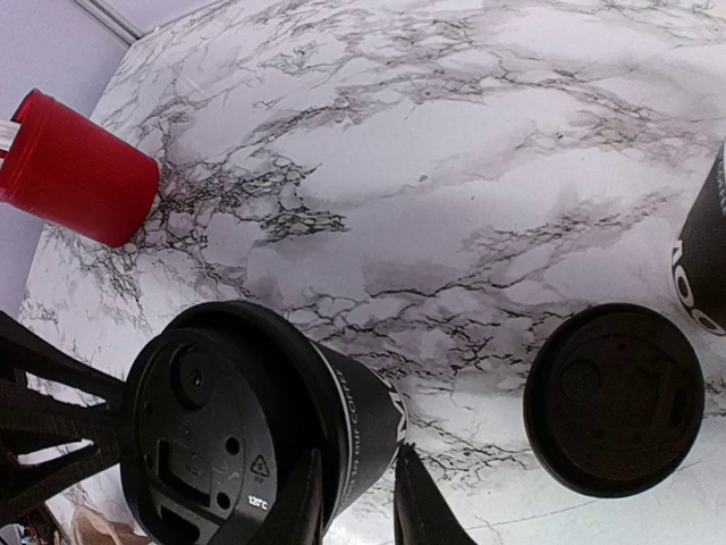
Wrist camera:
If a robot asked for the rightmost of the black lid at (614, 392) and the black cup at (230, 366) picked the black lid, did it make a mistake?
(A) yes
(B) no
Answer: B
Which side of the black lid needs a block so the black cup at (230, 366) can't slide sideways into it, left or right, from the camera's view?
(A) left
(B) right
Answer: A
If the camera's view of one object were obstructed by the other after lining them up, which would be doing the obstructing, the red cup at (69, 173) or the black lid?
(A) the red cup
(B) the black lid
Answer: B
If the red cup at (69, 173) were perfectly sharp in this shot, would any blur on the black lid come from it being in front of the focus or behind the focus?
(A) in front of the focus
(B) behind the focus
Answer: A
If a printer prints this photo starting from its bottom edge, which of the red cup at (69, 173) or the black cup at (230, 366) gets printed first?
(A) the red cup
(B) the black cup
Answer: B
